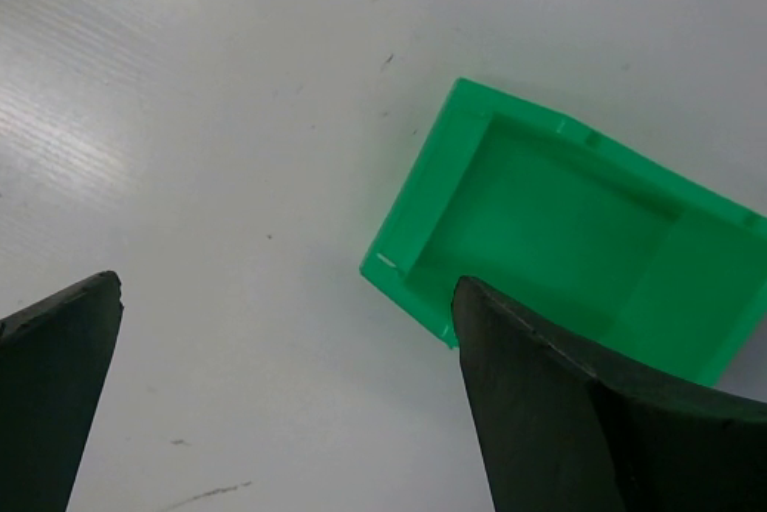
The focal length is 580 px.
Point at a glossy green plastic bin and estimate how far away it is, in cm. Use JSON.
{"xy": [519, 199], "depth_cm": 34.7}
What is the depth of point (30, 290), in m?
0.360
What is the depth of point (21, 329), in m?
0.103
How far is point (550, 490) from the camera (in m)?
0.089
